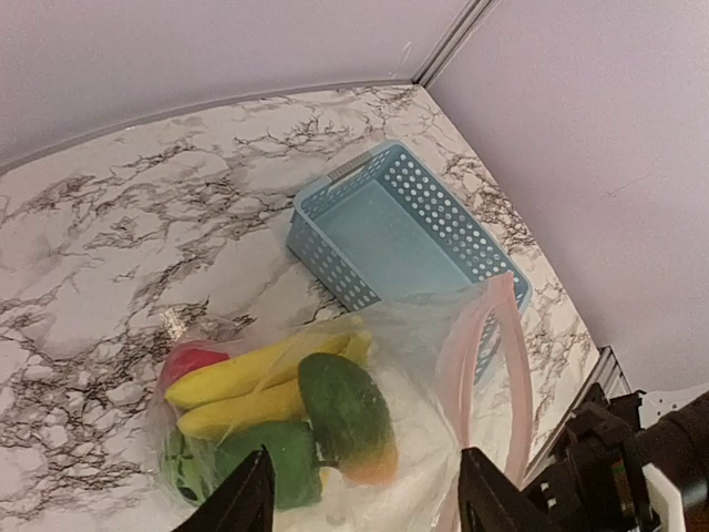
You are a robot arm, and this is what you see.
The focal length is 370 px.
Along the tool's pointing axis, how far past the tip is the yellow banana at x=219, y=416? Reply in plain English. 10.9 centimeters in the pointing direction.
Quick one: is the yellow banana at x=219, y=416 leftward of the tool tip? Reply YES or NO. YES
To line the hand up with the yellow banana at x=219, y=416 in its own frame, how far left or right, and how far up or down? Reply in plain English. You'd move 9.9 centimeters to the left and 10.0 centimeters down.
